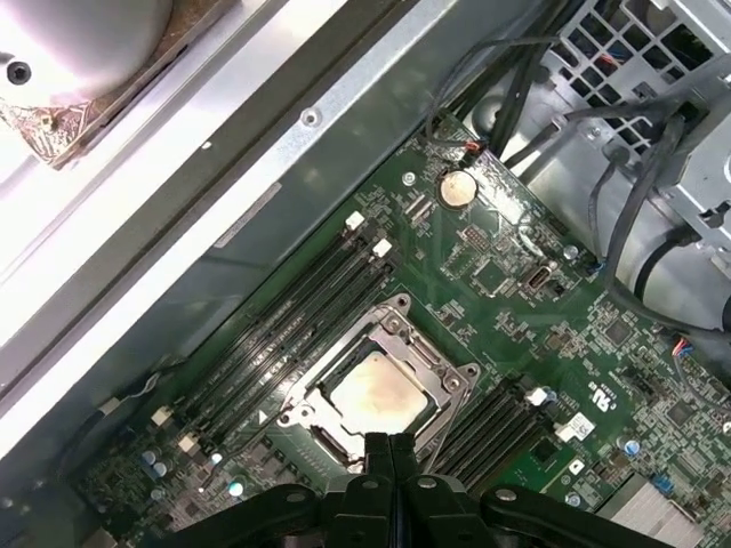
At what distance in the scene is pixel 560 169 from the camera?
0.889ft

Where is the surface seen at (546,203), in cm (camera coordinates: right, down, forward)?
(11.0, -4.5, 27.0)

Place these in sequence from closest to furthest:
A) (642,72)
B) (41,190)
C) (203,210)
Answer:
(203,210) < (642,72) < (41,190)

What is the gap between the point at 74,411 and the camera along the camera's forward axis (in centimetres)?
17.5

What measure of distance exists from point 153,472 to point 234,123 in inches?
8.92

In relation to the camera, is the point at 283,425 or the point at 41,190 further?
the point at 41,190

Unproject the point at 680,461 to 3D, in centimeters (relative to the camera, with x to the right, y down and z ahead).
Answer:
(18.1, 10.4, 25.5)

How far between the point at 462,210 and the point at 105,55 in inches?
8.80

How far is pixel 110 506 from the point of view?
25.2 cm

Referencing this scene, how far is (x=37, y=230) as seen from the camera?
282 millimetres

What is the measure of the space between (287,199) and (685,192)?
15.5 centimetres

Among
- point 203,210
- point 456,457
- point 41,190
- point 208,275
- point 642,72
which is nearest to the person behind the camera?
point 203,210

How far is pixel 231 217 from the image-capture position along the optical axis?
108mm

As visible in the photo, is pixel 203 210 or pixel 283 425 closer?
pixel 203 210

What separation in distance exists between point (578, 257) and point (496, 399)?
93mm

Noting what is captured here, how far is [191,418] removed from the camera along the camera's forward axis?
25.0 centimetres

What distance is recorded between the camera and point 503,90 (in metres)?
0.271

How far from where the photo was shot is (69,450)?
0.656 ft

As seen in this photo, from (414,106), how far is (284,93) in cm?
12.2

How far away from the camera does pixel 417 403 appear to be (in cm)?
24.8

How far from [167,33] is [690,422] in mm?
385

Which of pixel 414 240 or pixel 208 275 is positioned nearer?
pixel 208 275

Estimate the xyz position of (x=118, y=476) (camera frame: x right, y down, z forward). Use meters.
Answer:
(-0.139, 0.112, 0.255)
